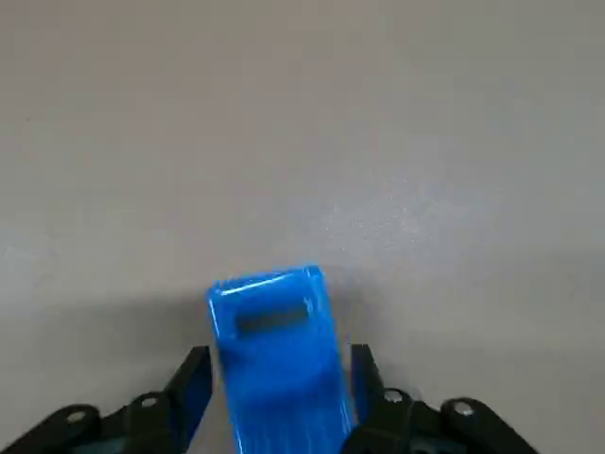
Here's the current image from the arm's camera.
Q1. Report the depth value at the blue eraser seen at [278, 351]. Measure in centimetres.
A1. It's 15.1 cm away.

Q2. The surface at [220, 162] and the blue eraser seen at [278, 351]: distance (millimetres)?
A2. My estimate is 106 mm.

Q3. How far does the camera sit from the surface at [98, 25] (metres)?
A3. It's 0.212 m away.

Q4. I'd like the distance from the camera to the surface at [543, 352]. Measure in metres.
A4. Depth: 0.185 m.

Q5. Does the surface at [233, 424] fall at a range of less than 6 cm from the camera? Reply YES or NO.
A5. NO.

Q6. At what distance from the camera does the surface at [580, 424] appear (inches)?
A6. Around 7.1 in.

